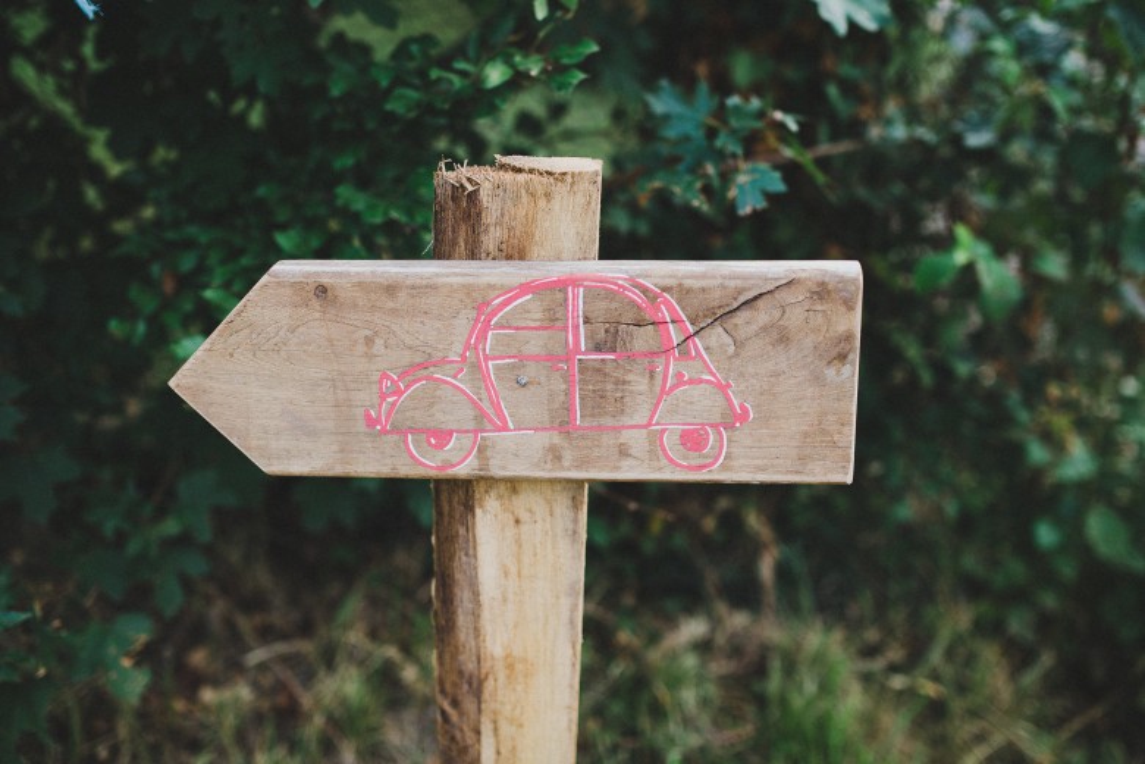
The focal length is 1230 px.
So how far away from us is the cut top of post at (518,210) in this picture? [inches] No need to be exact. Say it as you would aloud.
Thirty-three inches.
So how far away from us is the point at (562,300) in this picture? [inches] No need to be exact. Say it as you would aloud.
Thirty-one inches.
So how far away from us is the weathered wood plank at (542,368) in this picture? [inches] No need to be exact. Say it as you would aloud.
Thirty-two inches.
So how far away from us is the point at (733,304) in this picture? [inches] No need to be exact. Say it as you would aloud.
Thirty-one inches.
